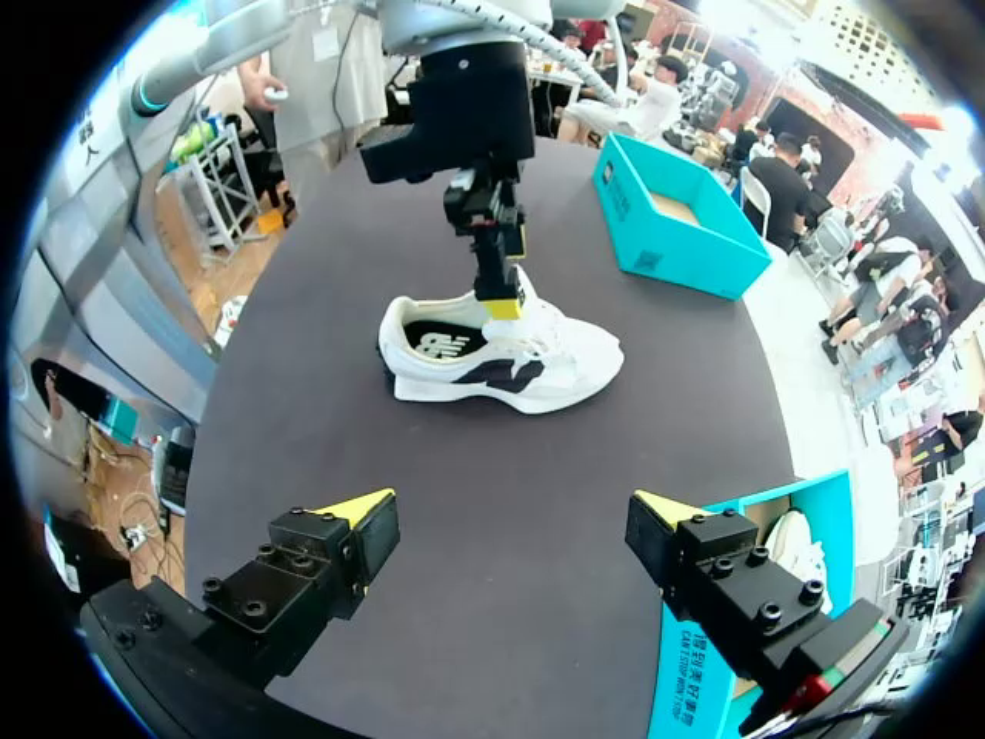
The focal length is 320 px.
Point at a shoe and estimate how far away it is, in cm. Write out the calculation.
Location: (545, 361)
Opposite edges: (393, 374), (595, 325)
Apparent span = √((595 − 393)² + (374 − 325)²) = 208 px
True span ≈ 24.5 cm
Depth = focal length × true span ÷ apparent span = 320 × 24.5 ÷ 208 = 37.7 cm
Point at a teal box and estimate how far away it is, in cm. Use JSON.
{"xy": [716, 254], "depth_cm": 46.7}
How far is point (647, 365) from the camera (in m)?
0.453
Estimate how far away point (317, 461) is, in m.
0.320
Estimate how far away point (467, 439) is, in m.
0.365
